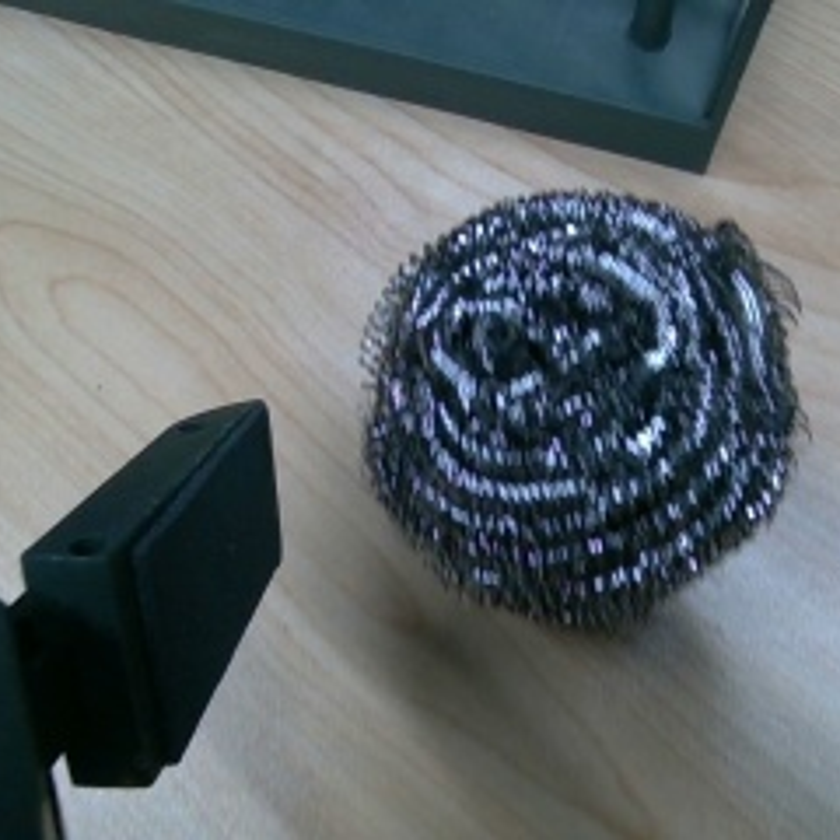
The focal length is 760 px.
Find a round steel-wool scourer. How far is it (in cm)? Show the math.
Position in the image: (579, 407)
Edges: (582, 190), (582, 628)
Size in pixels = 628 - 190 = 438 px
Actual size ~ 5.9 cm
Distance = focal length * actual size / size in pixels = 760 * 5.9 / 438 = 10.2 cm
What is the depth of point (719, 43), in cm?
16.4
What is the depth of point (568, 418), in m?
0.10
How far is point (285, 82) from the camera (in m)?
0.18
